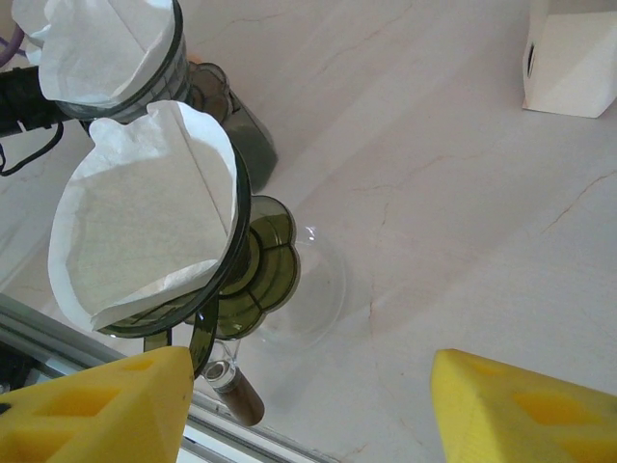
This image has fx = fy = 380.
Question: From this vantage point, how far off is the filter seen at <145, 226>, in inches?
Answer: Depth: 8.0 in.

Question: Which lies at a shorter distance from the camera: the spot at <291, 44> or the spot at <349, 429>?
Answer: The spot at <349, 429>, by the look of it.

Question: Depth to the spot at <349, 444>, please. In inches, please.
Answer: Its depth is about 11.3 in.

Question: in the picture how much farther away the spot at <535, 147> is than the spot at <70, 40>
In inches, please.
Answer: It's 1.7 in farther away.

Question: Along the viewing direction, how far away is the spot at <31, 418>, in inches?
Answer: Estimated at 2.4 in.

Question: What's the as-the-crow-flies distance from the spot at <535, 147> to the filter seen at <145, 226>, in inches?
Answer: Estimated: 12.0 in.

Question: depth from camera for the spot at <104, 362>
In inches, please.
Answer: It's about 14.8 in away.

